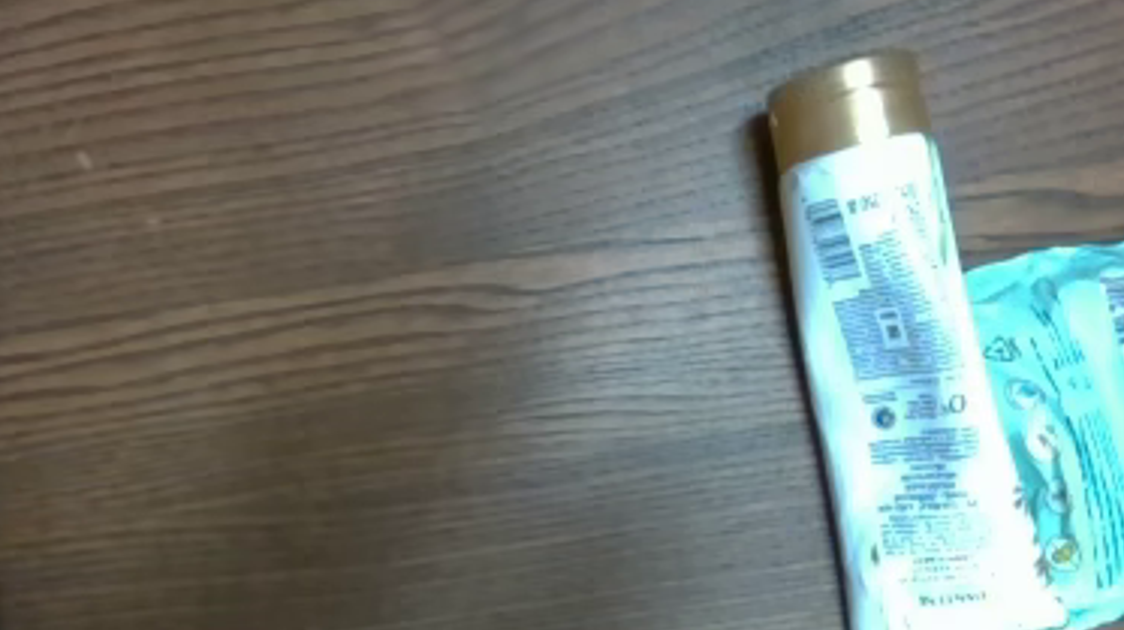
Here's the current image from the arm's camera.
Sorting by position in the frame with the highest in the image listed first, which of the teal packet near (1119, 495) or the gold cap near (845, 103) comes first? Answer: the gold cap
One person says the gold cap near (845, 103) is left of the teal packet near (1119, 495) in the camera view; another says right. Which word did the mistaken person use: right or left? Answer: right
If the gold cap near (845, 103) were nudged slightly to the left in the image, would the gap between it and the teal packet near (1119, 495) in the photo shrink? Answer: no
